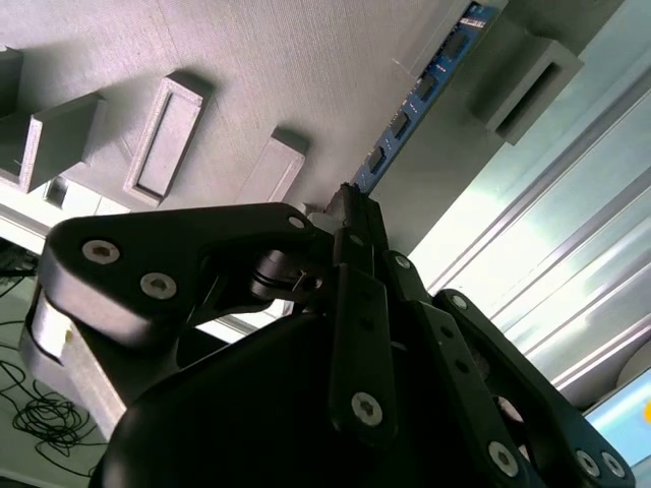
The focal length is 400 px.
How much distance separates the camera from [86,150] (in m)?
0.184

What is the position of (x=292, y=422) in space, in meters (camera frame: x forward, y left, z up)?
(0.064, 0.005, -0.029)

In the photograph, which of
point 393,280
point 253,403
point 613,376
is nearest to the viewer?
point 253,403

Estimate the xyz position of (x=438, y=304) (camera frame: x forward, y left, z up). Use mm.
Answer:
(118, -34, -18)

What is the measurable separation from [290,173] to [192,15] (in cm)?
7.1

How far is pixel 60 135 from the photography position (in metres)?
0.156

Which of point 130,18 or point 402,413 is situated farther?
point 130,18

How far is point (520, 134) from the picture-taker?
151 mm

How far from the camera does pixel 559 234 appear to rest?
0.206m

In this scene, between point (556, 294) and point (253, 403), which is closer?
point (253, 403)

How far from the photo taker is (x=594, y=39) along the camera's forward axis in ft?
0.523

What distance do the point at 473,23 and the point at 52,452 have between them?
2.082 m

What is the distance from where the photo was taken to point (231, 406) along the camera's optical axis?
0.202 ft

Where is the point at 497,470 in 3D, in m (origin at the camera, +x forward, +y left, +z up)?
(0.062, -0.027, -0.036)

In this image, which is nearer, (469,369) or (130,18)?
(469,369)

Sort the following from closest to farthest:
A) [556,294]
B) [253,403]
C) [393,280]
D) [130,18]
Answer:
[253,403], [393,280], [130,18], [556,294]

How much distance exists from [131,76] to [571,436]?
0.191 metres

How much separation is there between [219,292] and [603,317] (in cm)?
23.4

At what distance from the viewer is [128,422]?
5.4cm

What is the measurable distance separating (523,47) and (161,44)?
5.55 inches

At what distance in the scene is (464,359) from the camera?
8.7cm

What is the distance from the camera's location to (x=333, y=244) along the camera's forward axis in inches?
4.68
